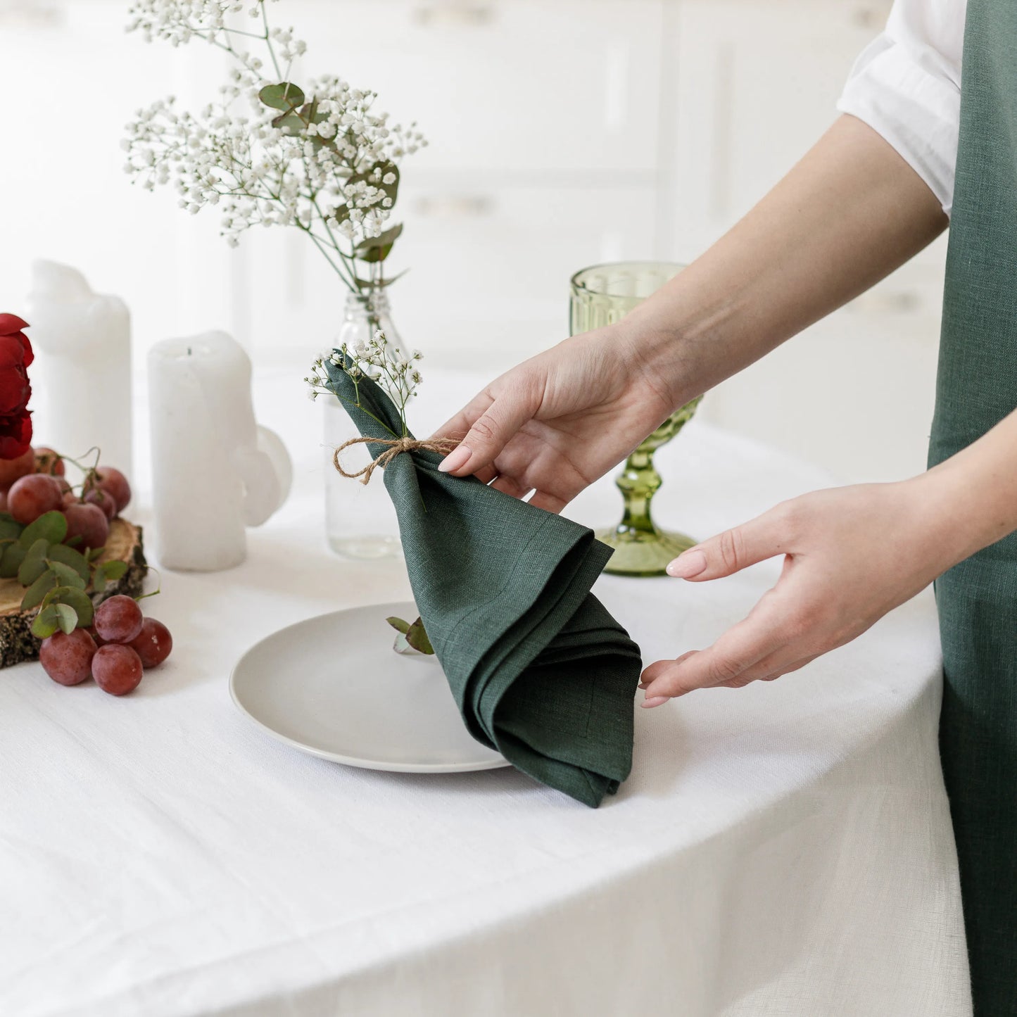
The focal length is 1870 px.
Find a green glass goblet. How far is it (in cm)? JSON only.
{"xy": [638, 472], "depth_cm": 111.5}
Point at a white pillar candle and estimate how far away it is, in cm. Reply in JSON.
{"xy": [210, 454], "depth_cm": 107.0}
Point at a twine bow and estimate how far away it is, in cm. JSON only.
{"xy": [390, 452], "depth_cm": 93.5}
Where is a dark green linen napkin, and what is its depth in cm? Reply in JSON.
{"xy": [512, 614], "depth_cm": 84.9}
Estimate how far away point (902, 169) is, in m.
1.045
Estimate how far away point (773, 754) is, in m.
0.876
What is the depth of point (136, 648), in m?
0.941
